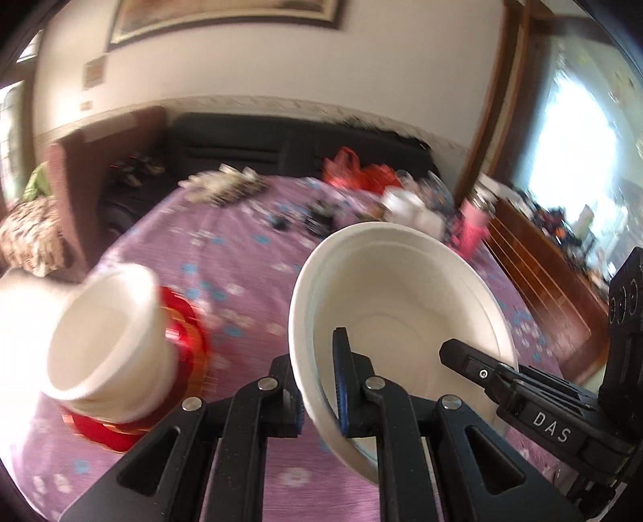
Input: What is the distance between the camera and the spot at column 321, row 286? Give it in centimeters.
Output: It's 12.2 centimeters away.
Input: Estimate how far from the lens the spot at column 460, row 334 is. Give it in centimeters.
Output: Its depth is about 16.1 centimeters.
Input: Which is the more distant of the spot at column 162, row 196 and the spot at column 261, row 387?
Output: The spot at column 162, row 196 is farther.
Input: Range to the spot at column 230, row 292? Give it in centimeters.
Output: 33.4 centimeters from the camera.
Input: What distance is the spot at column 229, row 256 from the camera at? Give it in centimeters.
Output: Maybe 39.3 centimeters.
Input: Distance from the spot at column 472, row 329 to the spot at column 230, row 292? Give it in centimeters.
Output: Around 30.1 centimeters, point to point.
